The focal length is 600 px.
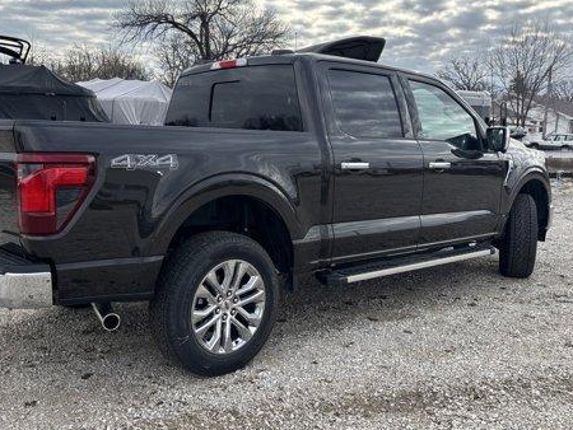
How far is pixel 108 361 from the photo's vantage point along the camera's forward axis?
3.65m

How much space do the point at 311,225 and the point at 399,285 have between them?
6.41ft

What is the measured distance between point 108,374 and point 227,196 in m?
1.26

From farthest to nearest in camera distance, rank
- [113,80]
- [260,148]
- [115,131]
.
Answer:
[113,80]
[260,148]
[115,131]

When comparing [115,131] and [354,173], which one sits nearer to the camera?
[115,131]

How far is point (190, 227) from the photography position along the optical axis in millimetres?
3564

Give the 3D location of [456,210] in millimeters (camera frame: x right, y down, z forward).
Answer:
(1381, -39, 4960)

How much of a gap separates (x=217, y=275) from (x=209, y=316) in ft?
0.76

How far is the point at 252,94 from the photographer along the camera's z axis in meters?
4.23

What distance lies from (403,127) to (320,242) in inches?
49.5

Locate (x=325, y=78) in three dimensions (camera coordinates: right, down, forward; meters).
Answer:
(0.26, -0.93, 4.06)

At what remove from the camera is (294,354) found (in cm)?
383

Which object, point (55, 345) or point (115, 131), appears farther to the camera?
point (55, 345)

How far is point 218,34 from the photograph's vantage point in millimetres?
32389

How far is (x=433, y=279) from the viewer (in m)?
5.81

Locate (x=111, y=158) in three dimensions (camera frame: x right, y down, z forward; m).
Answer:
(-0.86, -0.28, 2.87)

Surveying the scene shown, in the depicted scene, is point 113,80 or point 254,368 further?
point 113,80

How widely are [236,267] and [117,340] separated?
3.75ft

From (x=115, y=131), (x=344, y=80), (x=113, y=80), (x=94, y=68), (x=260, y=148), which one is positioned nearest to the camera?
(x=115, y=131)

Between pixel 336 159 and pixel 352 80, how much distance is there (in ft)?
2.27

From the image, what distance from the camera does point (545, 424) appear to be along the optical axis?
10.1ft

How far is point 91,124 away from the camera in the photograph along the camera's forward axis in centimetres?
289

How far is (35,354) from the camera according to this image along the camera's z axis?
372 cm
